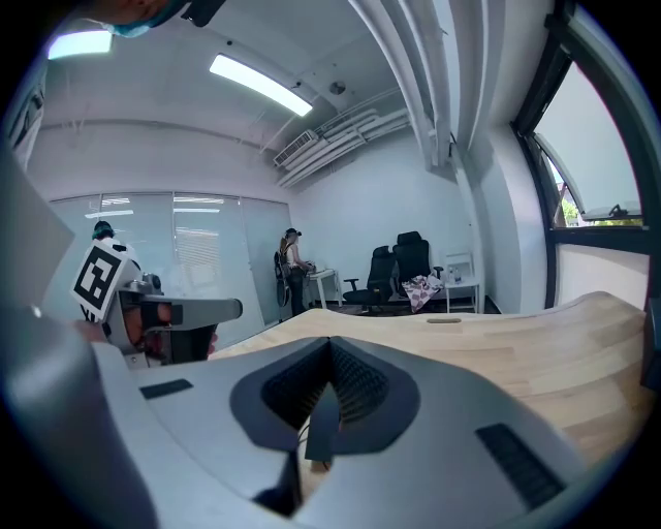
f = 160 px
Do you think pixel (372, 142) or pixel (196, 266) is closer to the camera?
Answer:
Pixel (196, 266) is nearer.
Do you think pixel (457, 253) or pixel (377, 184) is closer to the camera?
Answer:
Pixel (457, 253) is nearer.
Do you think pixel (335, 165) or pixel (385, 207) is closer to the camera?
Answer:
Pixel (385, 207) is nearer.
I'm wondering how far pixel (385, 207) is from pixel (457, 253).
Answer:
Somewhere around 1.26 metres.
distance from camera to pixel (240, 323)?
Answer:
It's roughly 2.27 metres from the lens.
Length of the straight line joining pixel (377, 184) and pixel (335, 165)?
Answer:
1.01 metres or so.
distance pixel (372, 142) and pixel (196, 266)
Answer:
Looks like 3.51 metres.
